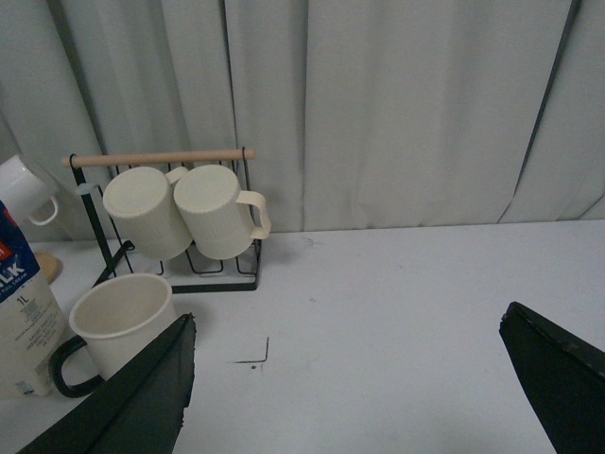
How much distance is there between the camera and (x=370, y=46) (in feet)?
1.527

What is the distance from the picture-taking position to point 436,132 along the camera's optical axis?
540 millimetres

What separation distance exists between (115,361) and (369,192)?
419 millimetres

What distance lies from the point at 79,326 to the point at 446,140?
1.685ft

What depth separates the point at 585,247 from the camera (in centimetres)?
59.2

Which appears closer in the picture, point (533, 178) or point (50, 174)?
point (50, 174)

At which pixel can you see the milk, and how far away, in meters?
(25, 312), 0.357 meters

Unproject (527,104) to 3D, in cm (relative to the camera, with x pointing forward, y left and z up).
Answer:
(51.6, -31.1, 17.6)

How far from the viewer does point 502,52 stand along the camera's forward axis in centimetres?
47.8

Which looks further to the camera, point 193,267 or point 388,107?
point 193,267

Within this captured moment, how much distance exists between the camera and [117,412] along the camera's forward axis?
66 mm

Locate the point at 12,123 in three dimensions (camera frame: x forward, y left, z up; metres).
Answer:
(0.507, 0.395, 0.147)

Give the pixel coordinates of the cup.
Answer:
[119,318]

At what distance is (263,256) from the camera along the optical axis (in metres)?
0.592

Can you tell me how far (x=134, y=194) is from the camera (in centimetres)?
42.6

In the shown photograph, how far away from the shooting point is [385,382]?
0.388 meters

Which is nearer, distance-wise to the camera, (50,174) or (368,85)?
(368,85)

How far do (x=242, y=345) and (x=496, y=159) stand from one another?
0.457 m

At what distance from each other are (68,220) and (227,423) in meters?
0.460
